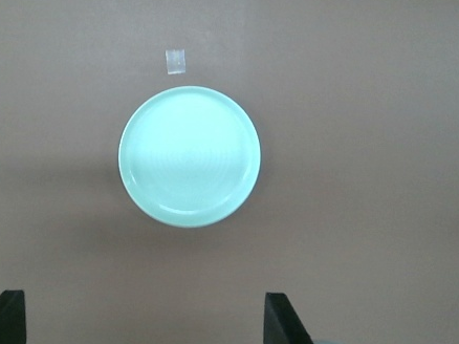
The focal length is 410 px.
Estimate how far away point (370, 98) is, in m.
0.54
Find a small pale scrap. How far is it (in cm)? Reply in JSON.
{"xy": [174, 55], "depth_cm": 52.4}
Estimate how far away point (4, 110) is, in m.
0.52
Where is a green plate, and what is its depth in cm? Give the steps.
Location: (188, 158)
Edge pixels: (139, 206), (239, 106)
Span in pixels = √((239 - 139)² + (206 - 106)²) = 141 px
Actual span ≈ 18.7 cm
Depth = focal length · actual span / span in pixels = 410 · 18.7 / 141 = 54.4 cm
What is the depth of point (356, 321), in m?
0.59
